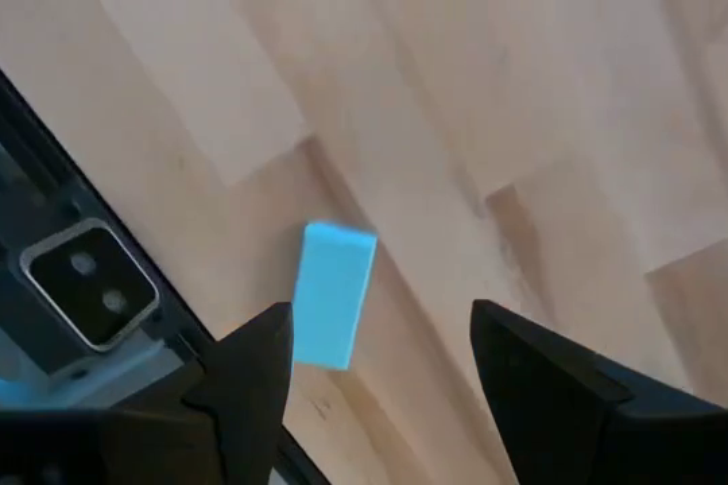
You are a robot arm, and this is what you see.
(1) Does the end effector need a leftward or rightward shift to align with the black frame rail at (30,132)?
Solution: left
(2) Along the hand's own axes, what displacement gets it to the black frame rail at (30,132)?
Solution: left 5.5 inches, then up 1.4 inches, then forward 3.4 inches
